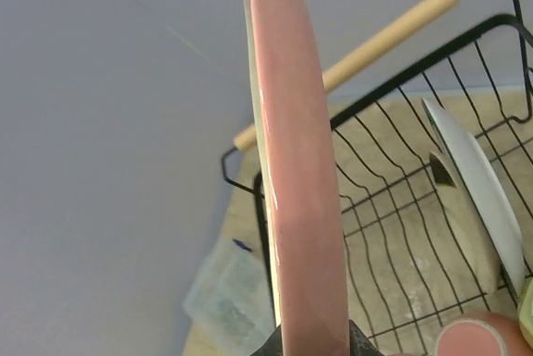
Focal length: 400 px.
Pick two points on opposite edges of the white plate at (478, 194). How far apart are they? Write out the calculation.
Actual span ≈ 14.1 cm
Edge pixels: (446, 111), (525, 273)
Apparent span = √((525 − 446)² + (273 − 111)²) = 180 px
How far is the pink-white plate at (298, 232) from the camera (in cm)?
8.1
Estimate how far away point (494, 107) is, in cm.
48.8
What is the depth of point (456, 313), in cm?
44.4
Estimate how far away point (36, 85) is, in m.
0.484
